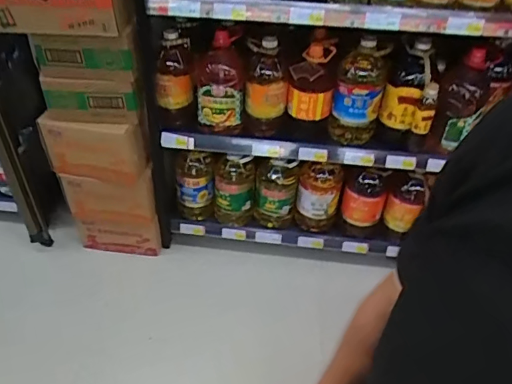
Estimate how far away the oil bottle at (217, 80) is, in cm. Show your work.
Opposite edges: (221, 27), (221, 133)
True size: about 33.4 cm
Size in pixels = 133 - 27 = 106 px
Focal length: about 470 px
Depth = focal length * true size / size in pixels = 470 * 33.4 / 106 = 148.1 cm
